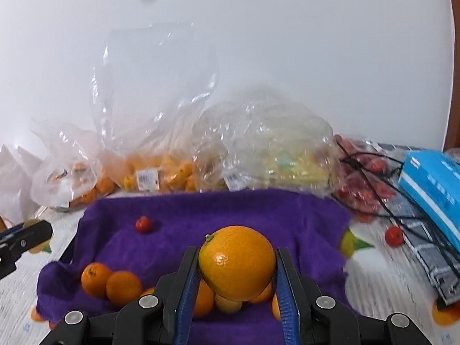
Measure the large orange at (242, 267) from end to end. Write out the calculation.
Real size: about 3.3 cm
Edges: (212, 234), (263, 290)
Size in pixels = sqrt((263 - 212)^2 + (290 - 234)^2) = 76 px
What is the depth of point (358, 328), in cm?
6.1
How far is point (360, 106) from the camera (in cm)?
43.6
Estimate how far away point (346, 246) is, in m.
0.285
